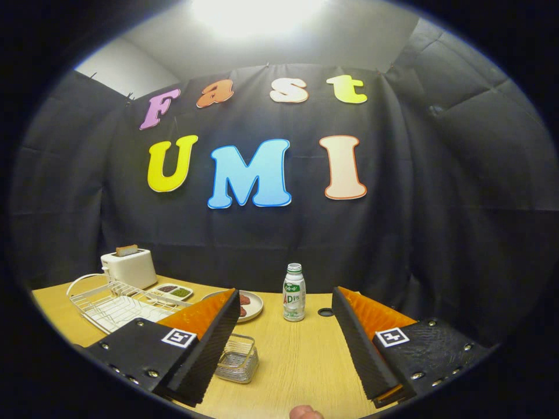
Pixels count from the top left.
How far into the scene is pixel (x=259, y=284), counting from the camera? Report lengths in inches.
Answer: I'd say 27.2 in.
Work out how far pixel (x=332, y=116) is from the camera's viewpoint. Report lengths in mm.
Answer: The camera is 719 mm from pixel (x=332, y=116).
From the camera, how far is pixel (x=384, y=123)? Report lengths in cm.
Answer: Around 68.0 cm.
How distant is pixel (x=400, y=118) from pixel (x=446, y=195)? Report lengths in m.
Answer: Close to 0.465 m.
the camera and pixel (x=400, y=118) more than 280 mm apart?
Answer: yes
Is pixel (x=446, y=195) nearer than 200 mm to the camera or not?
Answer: no
